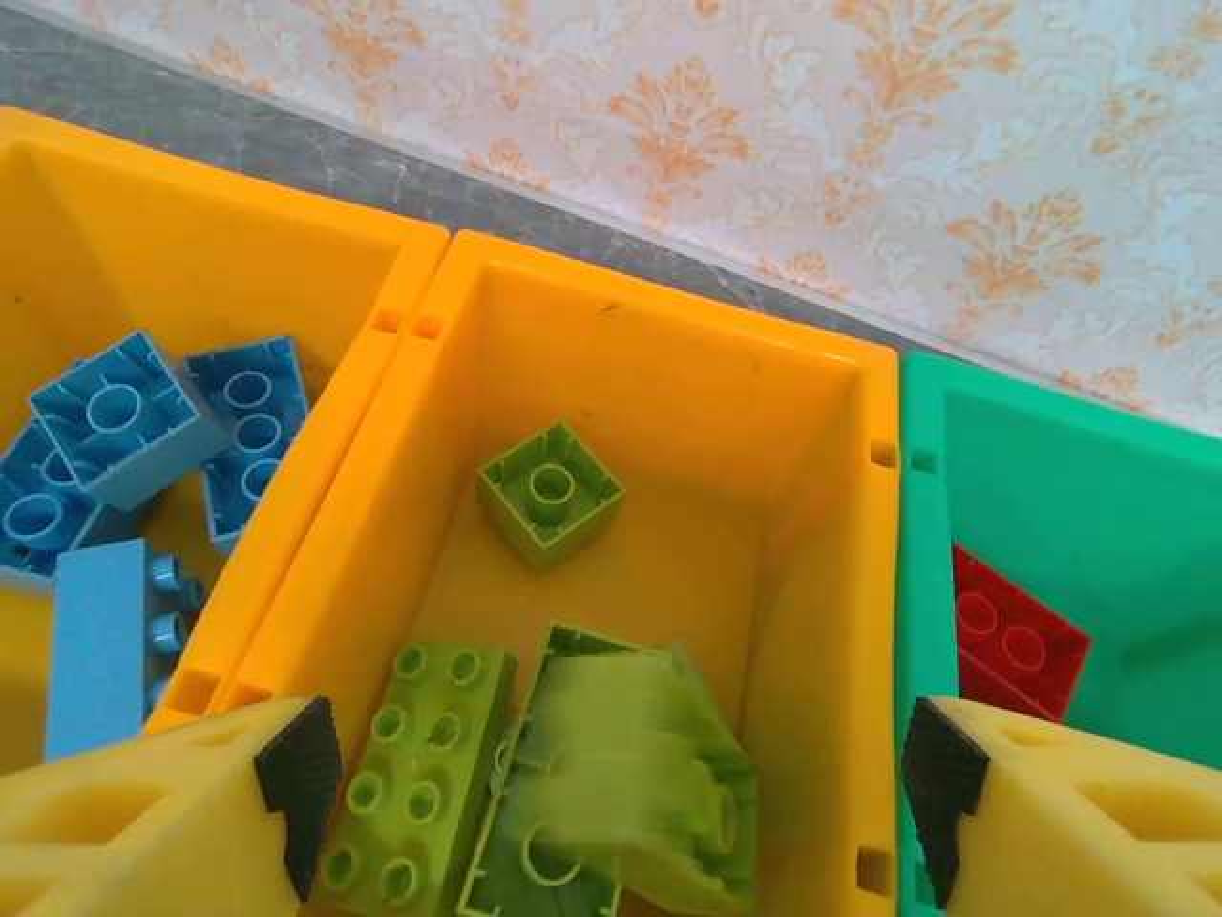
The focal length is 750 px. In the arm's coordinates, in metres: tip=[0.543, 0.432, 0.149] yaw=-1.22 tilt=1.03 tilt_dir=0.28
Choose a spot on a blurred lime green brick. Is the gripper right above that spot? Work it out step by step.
Blurred lime green brick: at (621, 774)
Where the gripper would land: (575, 812)
Gap right in the picture ~ 0.010 m
Gap up in the picture ~ 0.008 m
Picture right, in the arm's axes = (cos(yaw), sin(yaw)) = (cos(-1.22), sin(-1.22)) = (0.344, -0.939)
Picture up, in the arm's axes = (-sin(yaw), cos(yaw)) = (0.939, 0.344)
Move = gap right * picture right + gap up * picture up = 0.010 * (0.344, -0.939) + 0.008 * (0.939, 0.344) = (0.011, -0.007) m
Target = tip + move = (0.543, 0.432) + (0.011, -0.007) = (0.554, 0.425) m
Distance to move = sqrt(0.011**2 + (-0.007)**2) = 0.013 m
Lined up (within 0.02 m)? 0.013 < 0.02, so yes
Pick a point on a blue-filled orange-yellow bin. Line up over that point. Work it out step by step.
Blue-filled orange-yellow bin: at (115, 213)
Where the gripper would land: (575, 812)
Gap right in the picture ~ -0.130 m
Gap up in the picture ~ 0.139 m
Picture right, in the arm's axes = (cos(yaw), sin(yaw)) = (cos(-1.22), sin(-1.22)) = (0.344, -0.939)
Picture up, in the arm's axes = (-sin(yaw), cos(yaw)) = (0.939, 0.344)
Move = gap right * picture right + gap up * picture up = -0.130 * (0.344, -0.939) + 0.139 * (0.939, 0.344) = (0.086, 0.170) m
Target = tip + move = (0.543, 0.432) + (0.086, 0.170) = (0.629, 0.602) m
Distance to move = sqrt(0.086**2 + 0.170**2) = 0.191 m
Lined up already (within 0.02 m)? 0.191 >= 0.02, so no
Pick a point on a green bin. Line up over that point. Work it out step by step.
Green bin: at (1070, 497)
Where the gripper would land: (575, 812)
Gap right in the picture ~ 0.136 m
Gap up in the picture ~ 0.081 m
Picture right, in the arm's axes = (cos(yaw), sin(yaw)) = (cos(-1.22), sin(-1.22)) = (0.344, -0.939)
Picture up, in the arm's axes = (-sin(yaw), cos(yaw)) = (0.939, 0.344)
Move = gap right * picture right + gap up * picture up = 0.136 * (0.344, -0.939) + 0.081 * (0.939, 0.344) = (0.123, -0.100) m
Target = tip + move = (0.543, 0.432) + (0.123, -0.100) = (0.666, 0.332) m
Distance to move = sqrt(0.123**2 + (-0.100)**2) = 0.159 m
Lined up already (within 0.02 m)? 0.159 >= 0.02, so no
